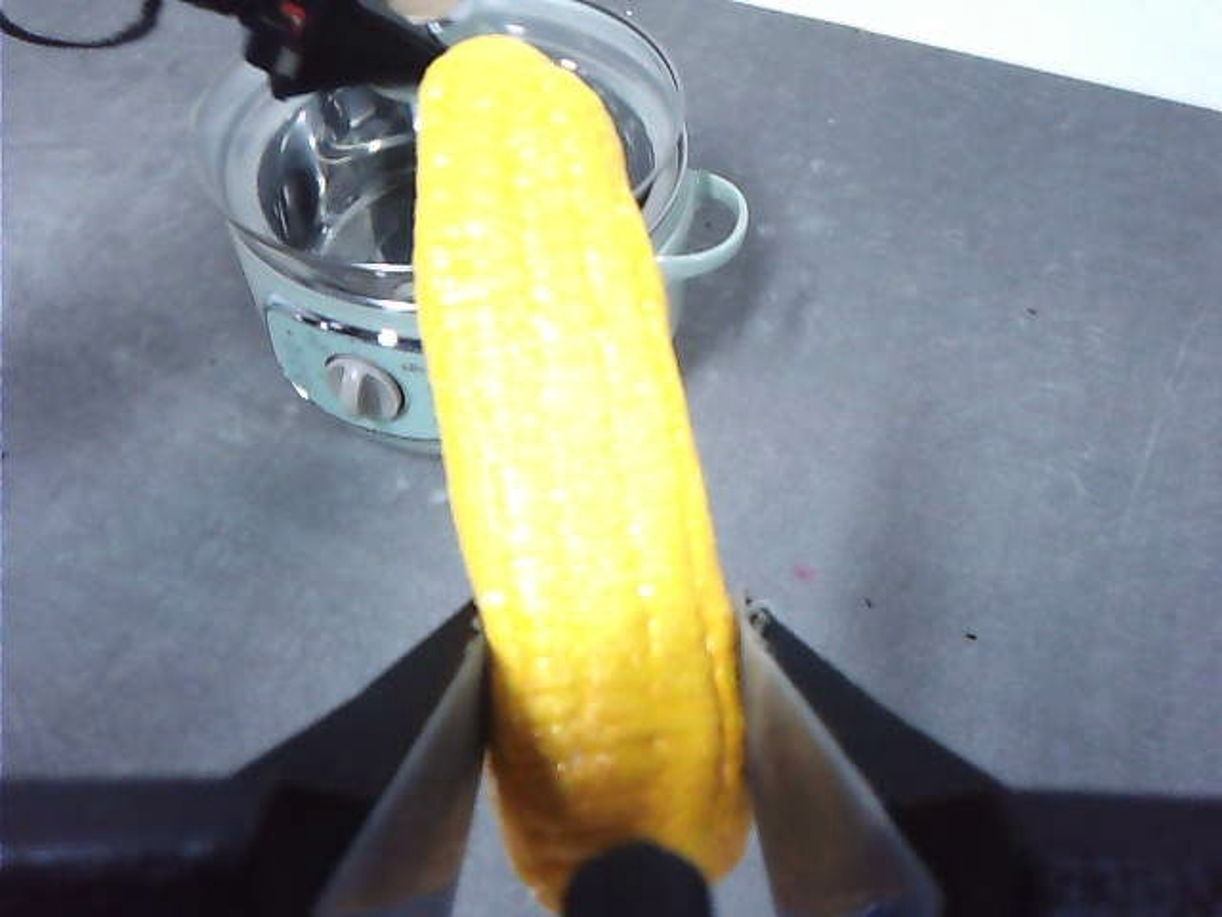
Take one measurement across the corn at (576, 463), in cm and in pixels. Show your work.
Physical span ≈ 3.3 cm
Opposite edges: (449, 484), (694, 444)
Span in the image = √((694 − 449)² + (484 − 444)²) = 248 px
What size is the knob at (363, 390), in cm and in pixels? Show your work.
Physical span ≈ 3.9 cm
Opposite edges: (326, 372), (401, 410)
Span in the image = √((401 − 326)² + (410 − 372)²) = 84 px
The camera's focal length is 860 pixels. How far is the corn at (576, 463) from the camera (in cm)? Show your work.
Distance from the camera = focal length × physical span ÷ span in the image = 860 × 3.3 ÷ 248 = 11.4 cm
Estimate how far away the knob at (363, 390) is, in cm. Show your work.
Distance from the camera = focal length × physical span ÷ span in the image = 860 × 3.9 ÷ 84 = 39.9 cm
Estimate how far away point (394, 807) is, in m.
0.082
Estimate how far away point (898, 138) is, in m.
0.662
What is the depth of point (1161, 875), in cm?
5.4
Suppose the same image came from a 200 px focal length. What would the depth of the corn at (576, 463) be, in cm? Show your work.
Distance from the camera = focal length × physical span ÷ span in the image = 200 × 3.3 ÷ 248 = 2.7 cm
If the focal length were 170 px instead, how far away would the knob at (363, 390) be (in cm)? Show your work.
Distance from the camera = focal length × physical span ÷ span in the image = 170 × 3.9 ÷ 84 = 7.9 cm
